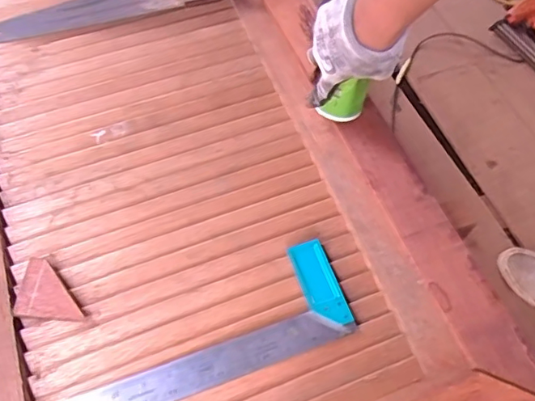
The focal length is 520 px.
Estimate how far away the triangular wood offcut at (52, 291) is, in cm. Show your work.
Endpoints: (13, 313), (85, 313)
True span ≈ 7.7 cm
Apparent span = 85 - 13 = 72 px
Depth = focal length × true span / apparent span = 520 × 7.7 / 72 = 55.6 cm
